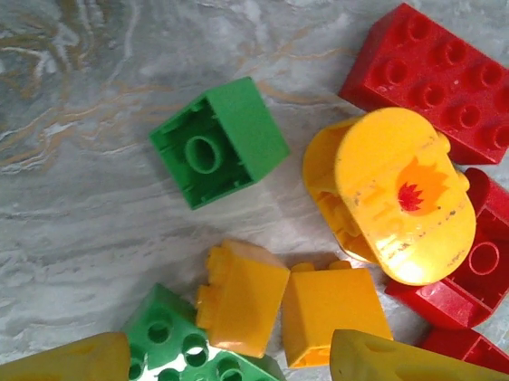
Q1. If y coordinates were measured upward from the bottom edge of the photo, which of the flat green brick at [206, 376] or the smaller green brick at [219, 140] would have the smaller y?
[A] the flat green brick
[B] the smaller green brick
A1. A

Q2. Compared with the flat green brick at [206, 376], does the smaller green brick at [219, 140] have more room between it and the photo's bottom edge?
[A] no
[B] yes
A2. B

